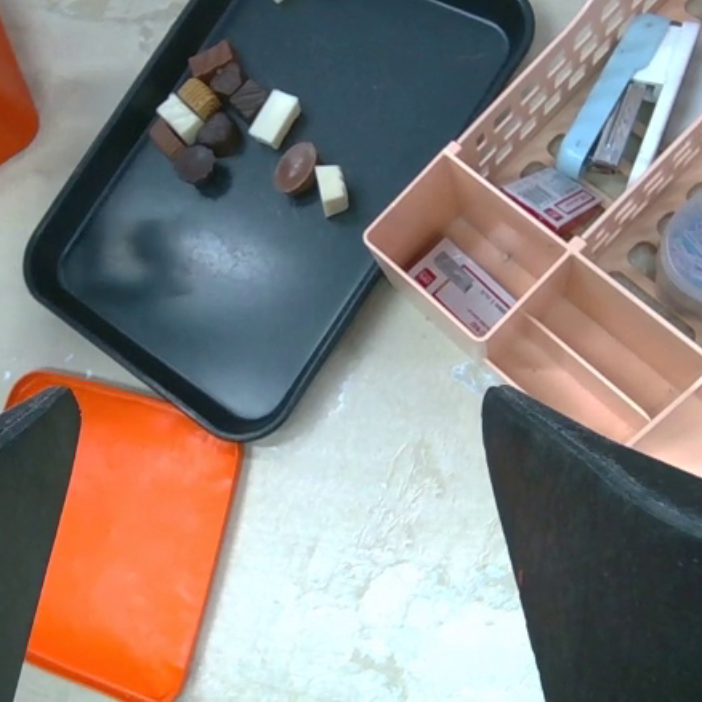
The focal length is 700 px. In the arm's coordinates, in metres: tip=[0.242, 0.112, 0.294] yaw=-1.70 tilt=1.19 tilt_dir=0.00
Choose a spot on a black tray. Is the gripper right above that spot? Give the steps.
Black tray: pixel (209, 281)
Where the gripper would land: (437, 479)
Gap right in the picture ≈ -0.147 m
Gap up in the picture ≈ 0.138 m
Picture right, in the arm's axes = (cos(yaw), sin(yaw)) = (cos(-1.70), sin(-1.70)) = (-0.129, -0.992)
Picture up, in the arm's axes = (-sin(yaw), cos(yaw)) = (0.992, -0.129)
Move = gap right · picture right + gap up · picture up = -0.147 · (-0.129, -0.992) + 0.138 · (0.992, -0.129) = (0.156, 0.128) m
Goal = tip + move = (0.242, 0.112) + (0.156, 0.128) = (0.398, 0.240) m
Distance to move = √(0.156² + 0.128²) = 0.202 m
Lined up (within 0.02 m)? 0.202 ≥ 0.02, so no
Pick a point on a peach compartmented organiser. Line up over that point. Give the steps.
Peach compartmented organiser: pixel (629, 380)
Where the gripper would land: (437, 479)
Gap right in the picture ≈ 0.109 m
Gap up in the picture ≈ 0.051 m
Picture right, in the arm's axes = (cos(yaw), sin(yaw)) = (cos(-1.70), sin(-1.70)) = (-0.129, -0.992)
Picture up, in the arm's axes = (-sin(yaw), cos(yaw)) = (0.992, -0.129)
Move = gap right · picture right + gap up · picture up = 0.109 · (-0.129, -0.992) + 0.051 · (0.992, -0.129) = (0.037, -0.115) m
Goal = tip + move = (0.242, 0.112) + (0.037, -0.115) = (0.279, -0.003) m
Distance to move = √(0.037² + (-0.115)²) = 0.121 m
Lined up before the move (within 0.02 m)? 0.121 ≥ 0.02, so no
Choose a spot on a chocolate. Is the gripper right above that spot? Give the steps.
Chocolate: pixel (294, 177)
Where the gripper would land: (437, 479)
Gap right in the picture ≈ -0.079 m
Gap up in the picture ≈ 0.197 m
Picture right, in the arm's axes = (cos(yaw), sin(yaw)) = (cos(-1.70), sin(-1.70)) = (-0.129, -0.992)
Picture up, in the arm's axes = (-sin(yaw), cos(yaw)) = (0.992, -0.129)
Move = gap right · picture right + gap up · picture up = -0.079 · (-0.129, -0.992) + 0.197 · (0.992, -0.129) = (0.206, 0.053) m
Goal = tip + move = (0.242, 0.112) + (0.206, 0.053) = (0.448, 0.165) m
Distance to move = √(0.206² + 0.053²) = 0.213 m
Lined up (within 0.02 m)? 0.213 ≥ 0.02, so no
